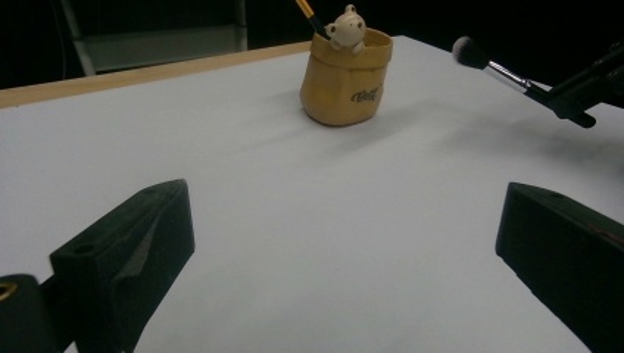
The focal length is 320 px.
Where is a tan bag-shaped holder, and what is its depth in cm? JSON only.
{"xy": [340, 91], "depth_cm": 29.0}
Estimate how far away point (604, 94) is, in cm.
27.2
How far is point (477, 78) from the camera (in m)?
0.462
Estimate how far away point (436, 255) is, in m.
0.204
